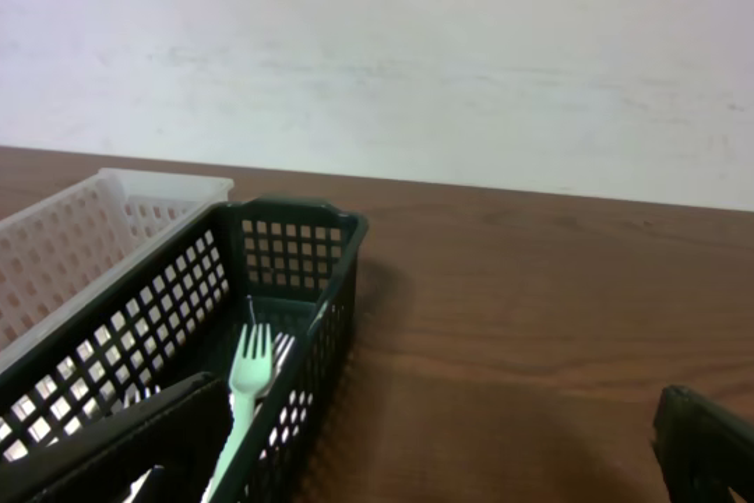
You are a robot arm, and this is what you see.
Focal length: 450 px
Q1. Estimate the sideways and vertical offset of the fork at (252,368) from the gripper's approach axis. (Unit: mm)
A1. 126mm to the left, then 128mm down

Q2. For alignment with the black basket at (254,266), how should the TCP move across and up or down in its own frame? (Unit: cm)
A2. 15.3cm to the left, then 9.6cm down

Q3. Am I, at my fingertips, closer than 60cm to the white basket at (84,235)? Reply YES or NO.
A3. YES

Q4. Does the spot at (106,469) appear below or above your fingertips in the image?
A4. below

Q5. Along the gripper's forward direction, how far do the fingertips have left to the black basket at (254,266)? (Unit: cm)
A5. around 26.0cm

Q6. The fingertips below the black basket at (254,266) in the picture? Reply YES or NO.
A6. YES

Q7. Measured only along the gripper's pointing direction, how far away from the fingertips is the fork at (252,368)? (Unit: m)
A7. around 0.170m

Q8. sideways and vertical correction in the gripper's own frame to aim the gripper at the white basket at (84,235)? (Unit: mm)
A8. 282mm to the left, then 66mm down

